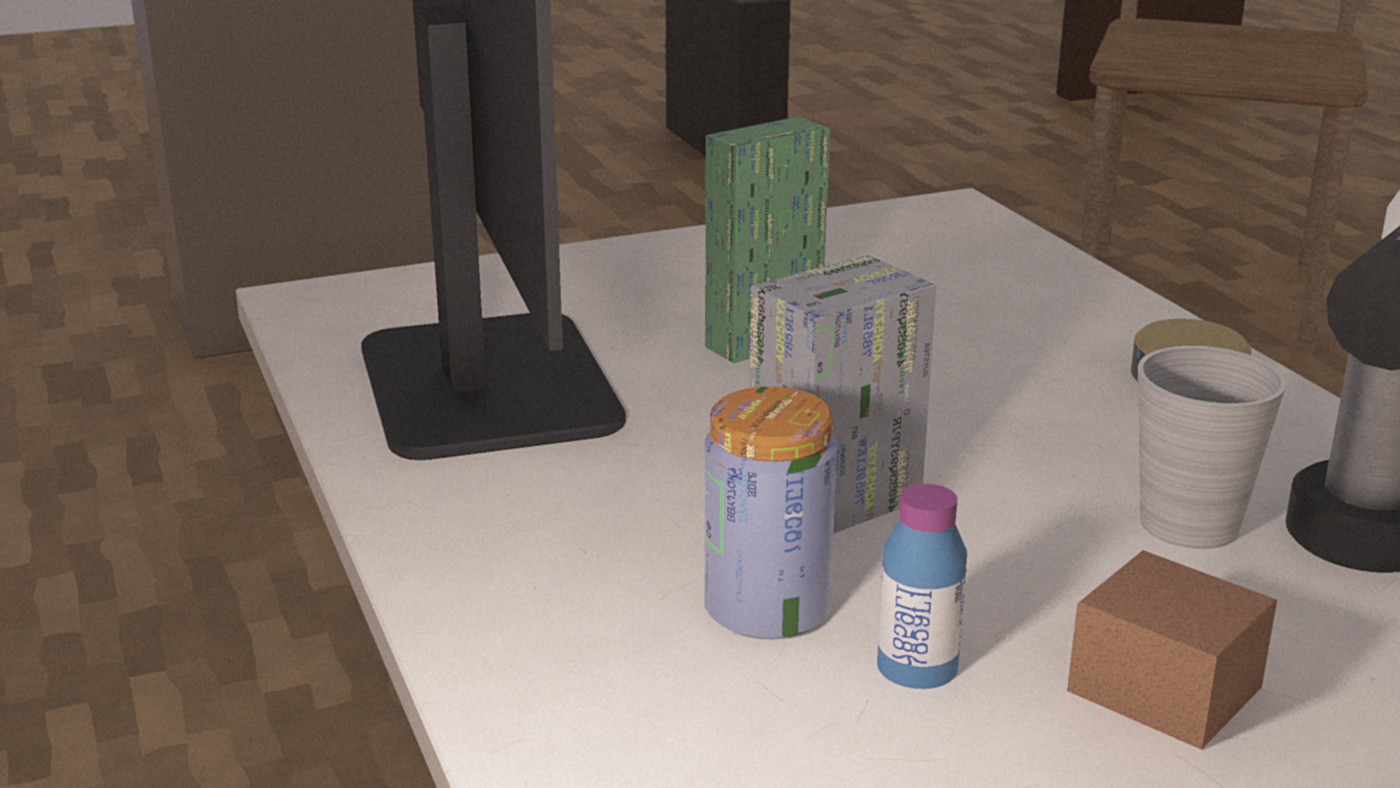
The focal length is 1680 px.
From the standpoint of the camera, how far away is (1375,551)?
1013 millimetres

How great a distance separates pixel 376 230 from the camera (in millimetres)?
2866

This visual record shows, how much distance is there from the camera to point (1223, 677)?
0.857 m

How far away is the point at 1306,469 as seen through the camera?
3.509 ft

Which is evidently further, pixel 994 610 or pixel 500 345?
pixel 500 345

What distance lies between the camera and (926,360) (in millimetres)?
1056

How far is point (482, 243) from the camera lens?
10.982 feet

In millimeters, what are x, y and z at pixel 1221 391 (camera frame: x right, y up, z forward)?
(333, 2, 1071)

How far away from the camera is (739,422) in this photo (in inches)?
36.00

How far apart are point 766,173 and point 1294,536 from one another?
1.497ft

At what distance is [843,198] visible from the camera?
141.86 inches

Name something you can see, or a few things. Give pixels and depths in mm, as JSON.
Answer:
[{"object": "box", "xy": [856, 368], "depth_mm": 1022}, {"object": "bottle", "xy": [922, 591], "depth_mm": 886}]

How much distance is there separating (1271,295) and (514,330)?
7.056ft

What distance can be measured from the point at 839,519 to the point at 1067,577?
14.5 cm

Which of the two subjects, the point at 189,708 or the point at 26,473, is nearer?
the point at 189,708

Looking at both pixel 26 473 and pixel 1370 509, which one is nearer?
pixel 1370 509

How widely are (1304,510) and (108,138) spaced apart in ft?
11.526

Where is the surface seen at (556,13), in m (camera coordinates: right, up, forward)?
(-0.445, 1.179, 5.196)
